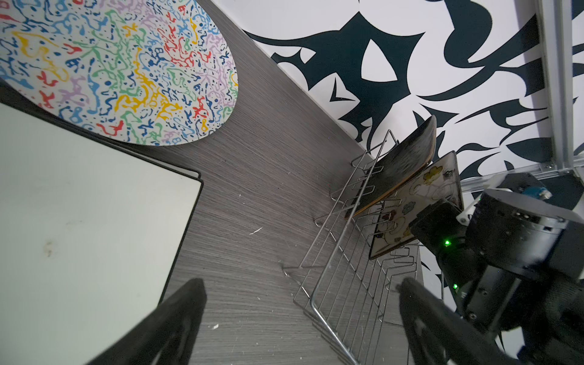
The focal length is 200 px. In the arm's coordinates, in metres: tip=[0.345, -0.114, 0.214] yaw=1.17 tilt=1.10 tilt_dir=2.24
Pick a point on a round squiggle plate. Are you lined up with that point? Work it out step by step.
Round squiggle plate: at (128, 67)
Where the gripper would land if it went straight down: (174, 284)
Offset right in the image ≈ -0.101 m
Offset up in the image ≈ 0.219 m
Image right, in the arm's axes = (cos(yaw), sin(yaw)) = (cos(1.17), sin(1.17)) = (0.390, 0.921)
Image up, in the arm's axes = (-sin(yaw), cos(yaw)) = (-0.921, 0.390)
Move = offset right × image right + offset up × image up = -0.101 × (0.390, 0.921) + 0.219 × (-0.921, 0.390) = (-0.241, -0.008) m
Goal = tip + move = (0.345, -0.114) + (-0.241, -0.008) = (0.104, -0.122) m
Length of the move = √((-0.241)² + (-0.008)²) = 0.241 m
Lined up (within 0.02 m)? 0.241 ≥ 0.02, so no
